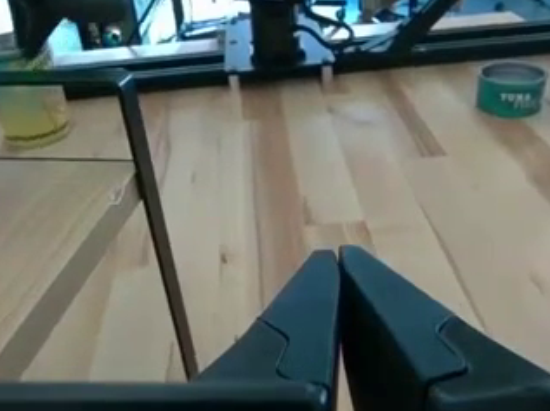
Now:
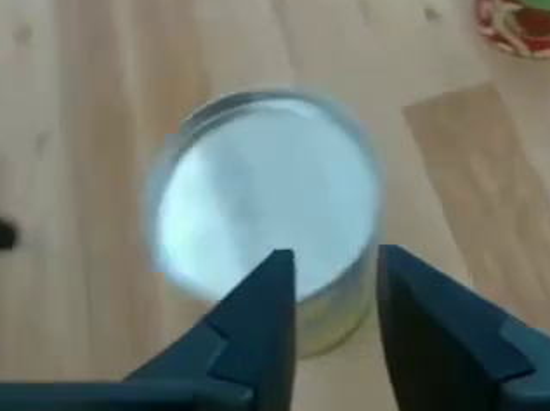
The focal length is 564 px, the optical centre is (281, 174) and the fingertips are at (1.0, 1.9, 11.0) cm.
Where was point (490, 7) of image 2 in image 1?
out of view
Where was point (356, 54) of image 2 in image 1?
[535, 314]
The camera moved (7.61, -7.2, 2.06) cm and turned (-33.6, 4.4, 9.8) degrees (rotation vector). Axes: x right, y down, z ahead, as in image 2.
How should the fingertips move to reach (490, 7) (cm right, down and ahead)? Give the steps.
In image 1: out of view, so can't triangulate
Estimated depth ≈ 26.7 cm
Right of the camera = (x - centre x) · depth / focal length = (490 - 281) · 26.7 / 564 = 9.9 cm
Down from the camera = (y - centre y) · depth / focal length = (7 - 174) · 26.7 / 564 = -7.9 cm
From the fingertips = (right, down, depth) - fingertips = (9.9, -7.9, 26.7) - (1.0, 1.9, 11.0) = (8.9, -9.8, 15.7) cm
Is that point where the fingertips would close? no
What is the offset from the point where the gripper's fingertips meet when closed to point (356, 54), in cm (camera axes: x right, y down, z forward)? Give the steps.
In image 1: (535, 314)
Lens distortion: small
Without the rotation = (535, 314) rotated by (33.6, -4.4, -9.8) degrees = (486, -69)
Disparity in x = 486 - 356 = 130 px
Pixels from centre = 486 - 281 = 205 px
Depth = (focal length · move right - pixels from centre · move ahead) / disparity = (564 · 7.61 - 205 · 2.06) / 130 = (4292.04 - 422.3) / 130 = 3869.74 / 130 = 29.8 cm
Right of the camera = (x - centre x) · depth / focal length = (356 - 281) · 29.8 / 564 = 4.0 cm
Down from the camera = (y - centre y) · depth / focal length = (54 - 174) · 29.8 / 564 = -6.3 cm
From the fingertips = (right, down, depth) - fingertips = (4.0, -6.3, 29.8) - (1.0, 1.9, 11.0) = (3.0, -8.2, 18.8) cm
Is that point where the fingertips would close? no
